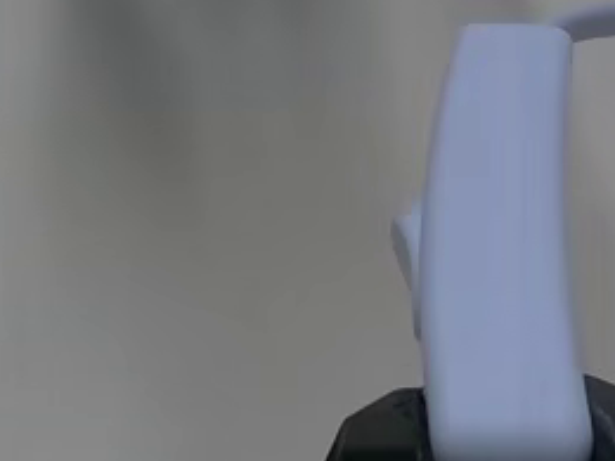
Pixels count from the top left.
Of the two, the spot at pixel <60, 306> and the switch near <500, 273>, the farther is the spot at pixel <60, 306>.
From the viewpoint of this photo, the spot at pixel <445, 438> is 7.7 cm away.
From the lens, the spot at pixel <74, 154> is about 19.7 cm away.
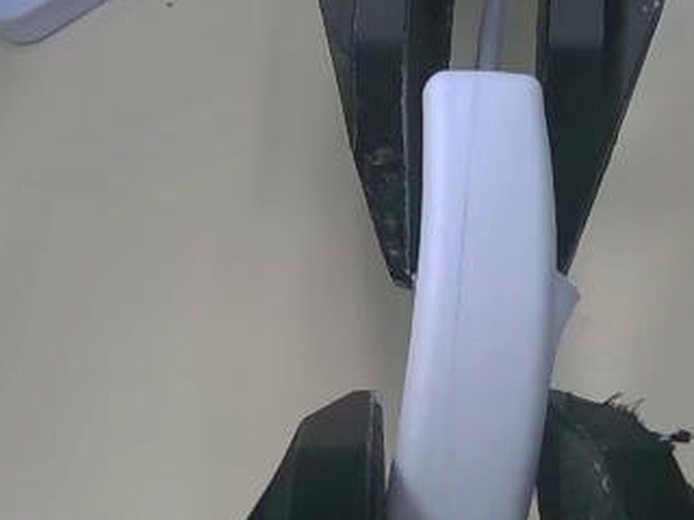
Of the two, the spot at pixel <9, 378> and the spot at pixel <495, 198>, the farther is the spot at pixel <9, 378>.
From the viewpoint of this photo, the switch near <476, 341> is 8.0 cm away.
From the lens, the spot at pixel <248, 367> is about 19.7 cm away.
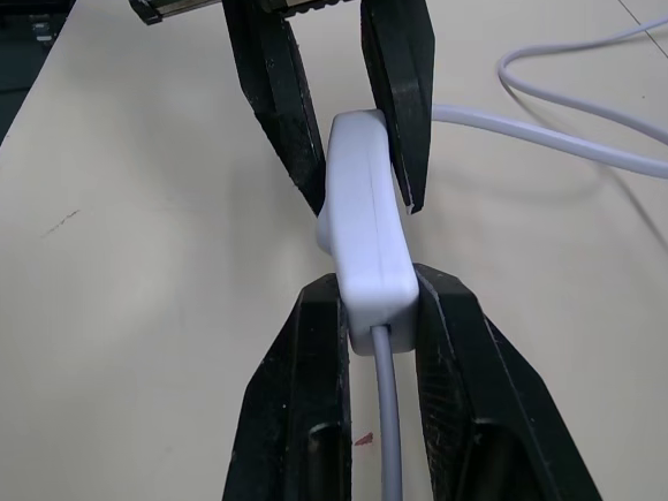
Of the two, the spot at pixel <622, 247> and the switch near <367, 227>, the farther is the spot at pixel <622, 247>.
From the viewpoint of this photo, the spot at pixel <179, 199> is 20.0 cm away.
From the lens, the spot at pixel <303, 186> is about 11.3 cm away.
